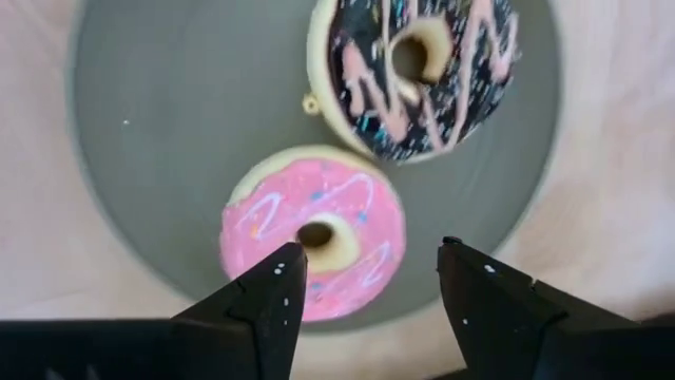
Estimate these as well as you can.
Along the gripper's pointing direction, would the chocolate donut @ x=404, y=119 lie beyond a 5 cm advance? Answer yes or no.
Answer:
No
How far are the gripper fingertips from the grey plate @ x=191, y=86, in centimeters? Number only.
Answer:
10.3
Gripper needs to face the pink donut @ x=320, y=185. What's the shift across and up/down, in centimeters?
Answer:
left 1.7 / up 1.3
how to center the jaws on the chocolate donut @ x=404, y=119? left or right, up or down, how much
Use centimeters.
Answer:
right 1.5 / up 3.5
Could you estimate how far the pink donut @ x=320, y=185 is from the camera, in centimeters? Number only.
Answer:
12.8
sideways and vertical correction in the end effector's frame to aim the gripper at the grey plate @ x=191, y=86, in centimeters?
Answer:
left 7.3 / up 4.7
